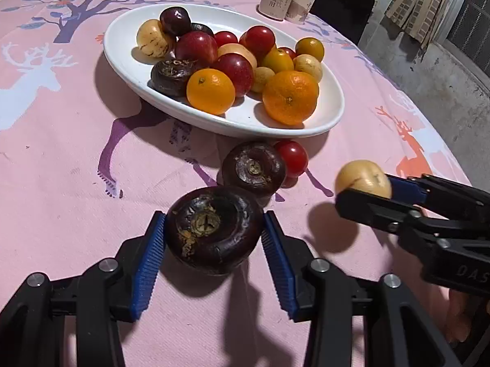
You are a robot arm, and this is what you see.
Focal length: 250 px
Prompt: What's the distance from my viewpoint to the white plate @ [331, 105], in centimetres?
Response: 23.3 cm.

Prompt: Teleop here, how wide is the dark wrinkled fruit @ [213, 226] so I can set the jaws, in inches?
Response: 1.6 in.

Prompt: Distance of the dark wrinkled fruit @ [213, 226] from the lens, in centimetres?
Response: 10.6 cm.

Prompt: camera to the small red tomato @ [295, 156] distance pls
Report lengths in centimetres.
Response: 16.9 cm.

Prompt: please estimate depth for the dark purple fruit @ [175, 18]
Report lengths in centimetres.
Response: 20.6 cm.

